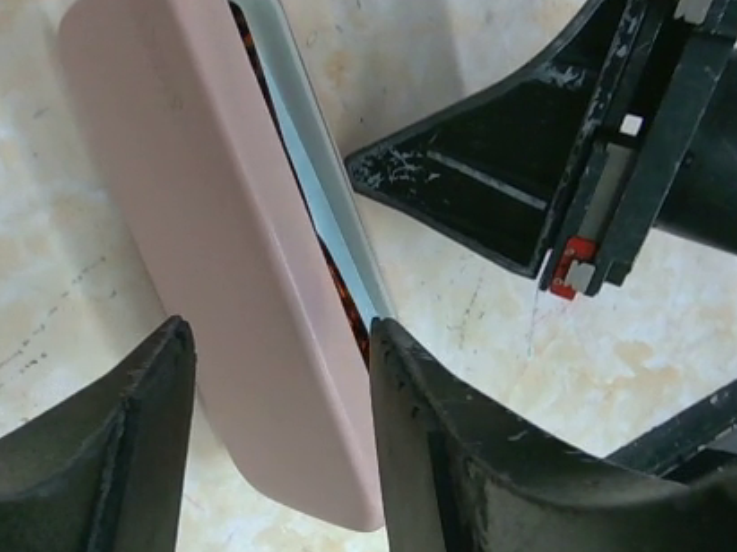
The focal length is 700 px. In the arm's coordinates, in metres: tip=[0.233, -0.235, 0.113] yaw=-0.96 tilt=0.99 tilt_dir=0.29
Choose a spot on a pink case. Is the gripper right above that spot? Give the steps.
Pink case: at (171, 103)
Going straight down, the gripper lands at: (174, 317)
Error right in the image ≈ -0.014 m
Error up in the image ≈ 0.056 m
Image right, in the arm's axes = (cos(yaw), sin(yaw)) = (cos(-0.96), sin(-0.96)) = (0.574, -0.819)
Image up, in the arm's axes = (-sin(yaw), cos(yaw)) = (0.819, 0.574)
Move = error right × image right + error up × image up = -0.014 × (0.574, -0.819) + 0.056 × (0.819, 0.574) = (0.038, 0.044) m
Goal = tip + move = (0.233, -0.235) + (0.038, 0.044) = (0.271, -0.191) m
Distance to move = √(0.038² + 0.044²) = 0.058 m
Lined up (within 0.02 m)? 0.058 ≥ 0.02, so no
